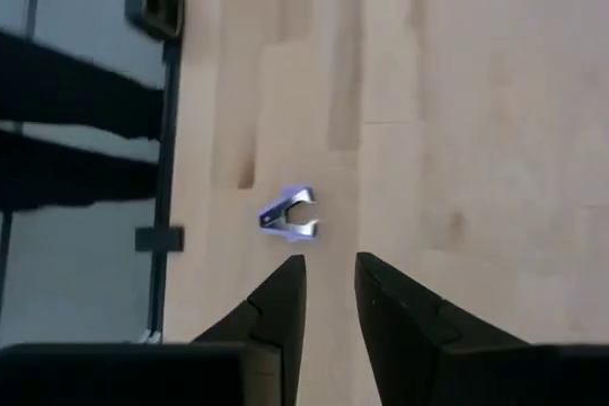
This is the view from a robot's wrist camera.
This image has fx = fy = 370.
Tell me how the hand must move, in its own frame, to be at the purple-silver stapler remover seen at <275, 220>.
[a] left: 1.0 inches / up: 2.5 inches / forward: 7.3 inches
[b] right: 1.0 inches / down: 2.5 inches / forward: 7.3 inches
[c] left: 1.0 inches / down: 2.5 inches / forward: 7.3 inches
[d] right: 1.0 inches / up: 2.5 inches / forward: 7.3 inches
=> [c]
